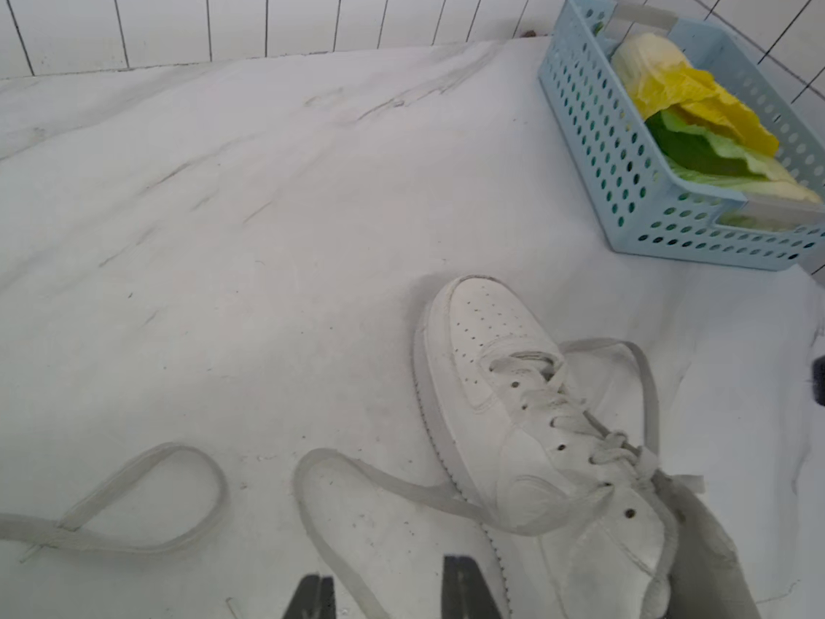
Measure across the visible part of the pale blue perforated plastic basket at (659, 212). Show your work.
Actual size ≈ 31.1 cm
Edges: (562, 9), (779, 269)
Apparent size = √((779 - 562)² + (269 - 9)²) = 339 px
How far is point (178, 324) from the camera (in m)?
0.30
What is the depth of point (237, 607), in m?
0.23
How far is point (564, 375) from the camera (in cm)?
26.7
